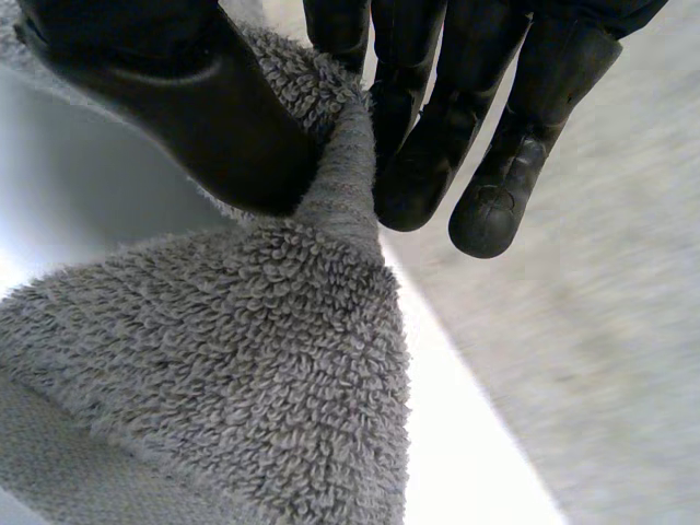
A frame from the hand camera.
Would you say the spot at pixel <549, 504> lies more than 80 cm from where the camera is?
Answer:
Nope
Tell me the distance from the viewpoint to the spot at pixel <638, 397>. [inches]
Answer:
19.2 in
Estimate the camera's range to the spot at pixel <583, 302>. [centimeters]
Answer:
50.9 cm
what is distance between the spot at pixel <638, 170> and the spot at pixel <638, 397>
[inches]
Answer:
10.1 in
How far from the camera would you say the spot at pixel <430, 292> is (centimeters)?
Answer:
60.4 cm
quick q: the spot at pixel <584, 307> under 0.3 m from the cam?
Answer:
Nope
